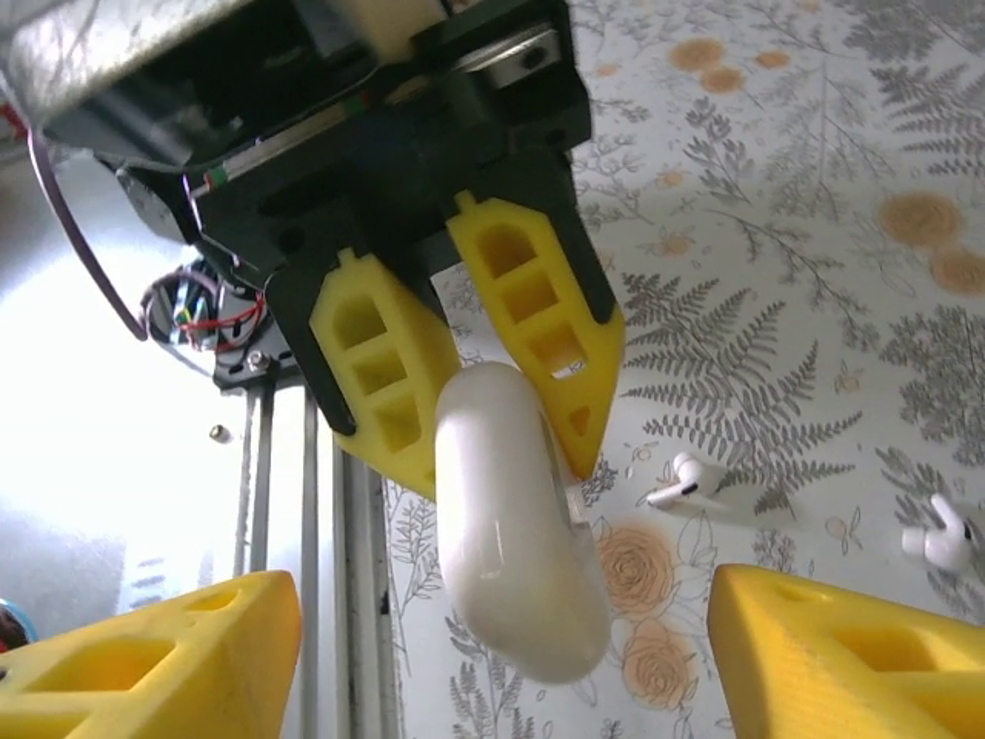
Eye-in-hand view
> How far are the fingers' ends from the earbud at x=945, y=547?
224 mm from the fingertips.
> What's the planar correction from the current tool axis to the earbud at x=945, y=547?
It's 174 mm to the right and 89 mm down.
